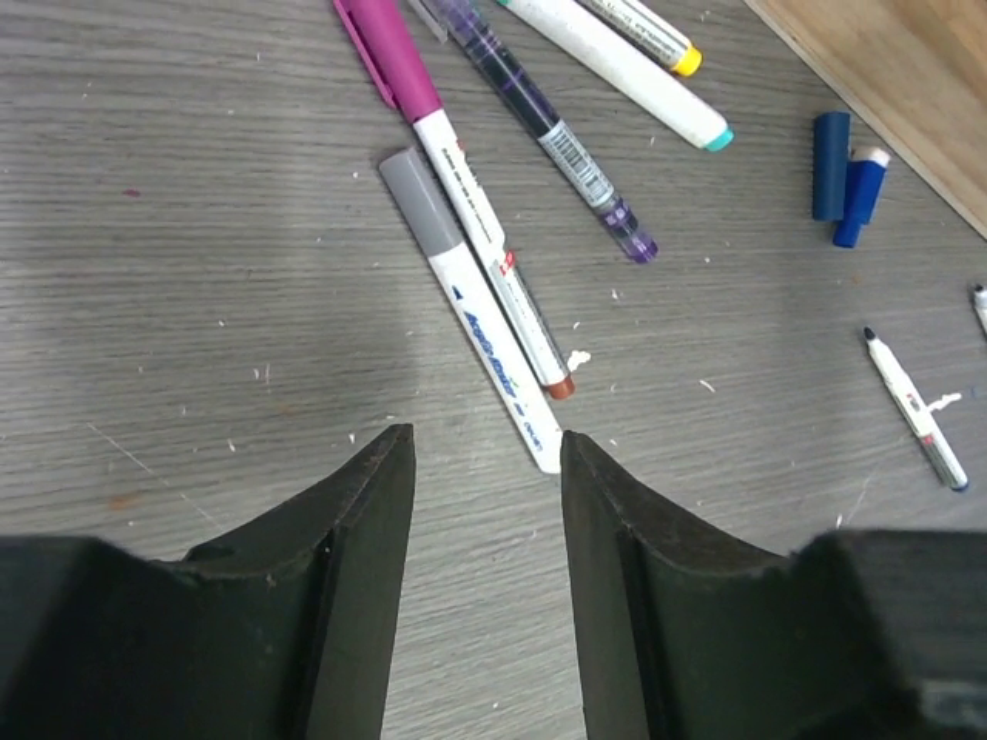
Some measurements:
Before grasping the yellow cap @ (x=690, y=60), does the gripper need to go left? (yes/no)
no
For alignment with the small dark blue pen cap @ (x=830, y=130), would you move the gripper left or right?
right
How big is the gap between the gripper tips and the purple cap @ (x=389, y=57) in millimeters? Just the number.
106
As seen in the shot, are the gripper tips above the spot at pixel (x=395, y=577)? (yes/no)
yes
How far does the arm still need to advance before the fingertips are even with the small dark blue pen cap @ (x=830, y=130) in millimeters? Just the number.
143
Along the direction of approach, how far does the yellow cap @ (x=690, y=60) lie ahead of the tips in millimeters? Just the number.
128
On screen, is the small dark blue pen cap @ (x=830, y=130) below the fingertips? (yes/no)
no
